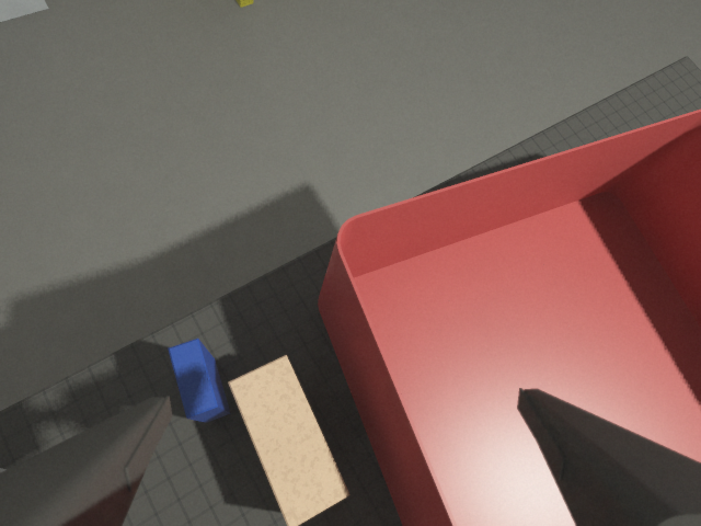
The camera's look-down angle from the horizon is 68°.
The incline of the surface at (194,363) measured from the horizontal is 0°.
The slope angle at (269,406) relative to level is 0°.
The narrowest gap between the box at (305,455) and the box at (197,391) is 7 millimetres.
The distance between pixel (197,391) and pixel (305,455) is 62 millimetres.
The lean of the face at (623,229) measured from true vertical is 90°.
